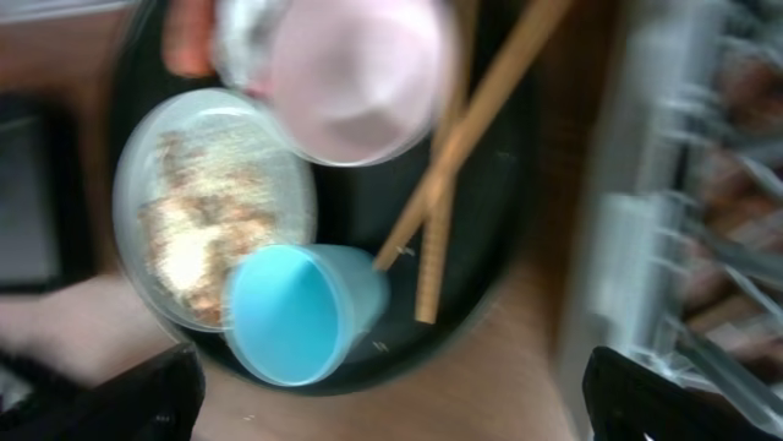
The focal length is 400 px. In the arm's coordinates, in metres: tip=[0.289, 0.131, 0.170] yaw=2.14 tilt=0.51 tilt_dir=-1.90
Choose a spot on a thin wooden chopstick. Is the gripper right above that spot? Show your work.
Thin wooden chopstick: pixel (536, 23)
Going straight down, the gripper lands at: (477, 262)
Gap right in the picture ≈ 0.034 m
Gap up in the picture ≈ 0.142 m
Picture right, in the arm's axes = (cos(yaw), sin(yaw)) = (cos(2.14), sin(2.14)) = (-0.539, 0.842)
Picture up, in the arm's axes = (-sin(yaw), cos(yaw)) = (-0.842, -0.539)
Move = gap right × picture right + gap up × picture up = 0.034 × (-0.539, 0.842) + 0.142 × (-0.842, -0.539) = (-0.138, -0.048) m
Target = tip + move = (0.289, 0.131) + (-0.138, -0.048) = (0.151, 0.083) m
Distance to move = √((-0.138)² + (-0.048)²) = 0.146 m
Lined up (within 0.02 m)? 0.146 ≥ 0.02, so no
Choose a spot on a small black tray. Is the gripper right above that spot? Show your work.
Small black tray: pixel (362, 194)
Going straight down, the gripper lands at: (477, 262)
Gap right in the picture ≈ -0.082 m
Gap up in the picture ≈ 0.046 m
Picture right, in the arm's axes = (cos(yaw), sin(yaw)) = (cos(2.14), sin(2.14)) = (-0.539, 0.842)
Picture up, in the arm's axes = (-sin(yaw), cos(yaw)) = (-0.842, -0.539)
Move = gap right × picture right + gap up × picture up = -0.082 × (-0.539, 0.842) + 0.046 × (-0.842, -0.539) = (0.005, -0.094) m
Target = tip + move = (0.289, 0.131) + (0.005, -0.094) = (0.294, 0.037) m
Distance to move = √(0.005² + (-0.094)²) = 0.094 m
Lined up (within 0.02 m)? 0.094 ≥ 0.02, so no
